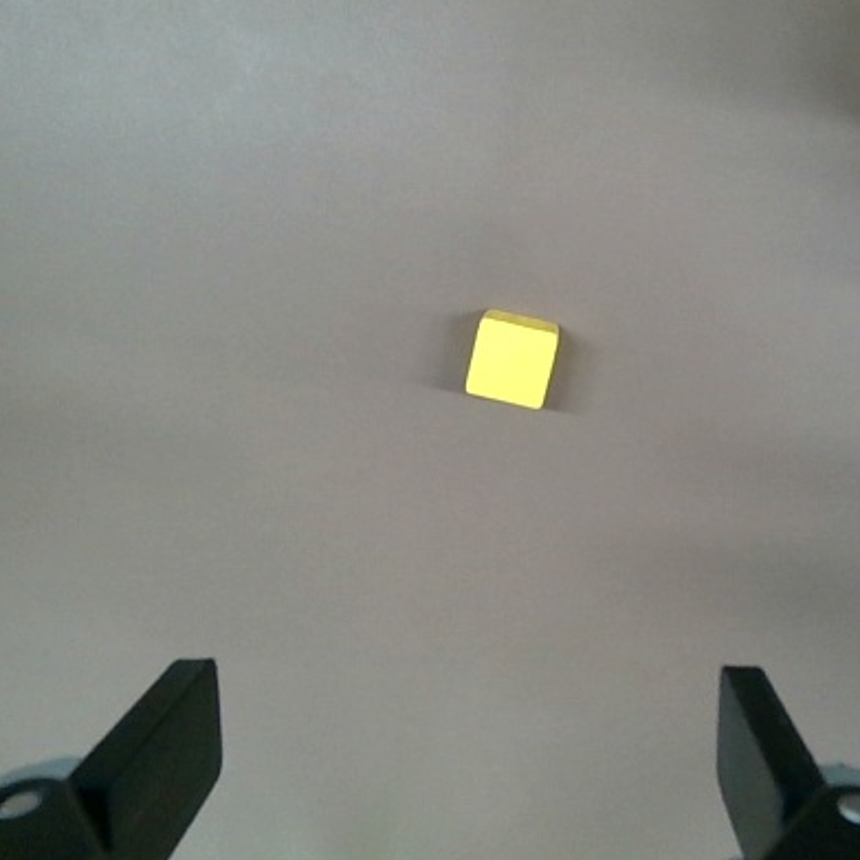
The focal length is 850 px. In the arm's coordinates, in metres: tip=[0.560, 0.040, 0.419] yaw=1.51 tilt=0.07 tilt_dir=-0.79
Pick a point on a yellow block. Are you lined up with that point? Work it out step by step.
Yellow block: pixel (515, 346)
Where the gripper would land: (536, 375)
Error right in the picture ≈ -0.013 m
Error up in the picture ≈ 0.018 m
Picture right, in the arm's axes = (cos(yaw), sin(yaw)) = (cos(1.51), sin(1.51)) = (0.061, 0.998)
Picture up, in the arm's axes = (-sin(yaw), cos(yaw)) = (-0.998, 0.061)
Move = error right × picture right + error up × picture up = -0.013 × (0.061, 0.998) + 0.018 × (-0.998, 0.061) = (-0.019, -0.012) m
New position = tip + move = (0.560, 0.040) + (-0.019, -0.012) = (0.541, 0.028) m
Distance to move = √((-0.019)² + (-0.012)²) = 0.022 m
Lined up (within 0.02 m)? 0.022 ≥ 0.02, so no
